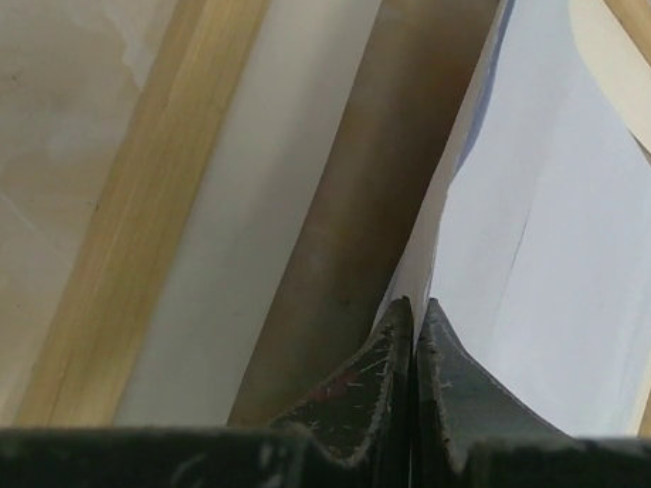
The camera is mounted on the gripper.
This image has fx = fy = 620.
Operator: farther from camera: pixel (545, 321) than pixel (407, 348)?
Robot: yes
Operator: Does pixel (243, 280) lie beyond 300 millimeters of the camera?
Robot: no
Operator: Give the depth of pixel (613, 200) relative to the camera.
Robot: roughly 314 millimeters
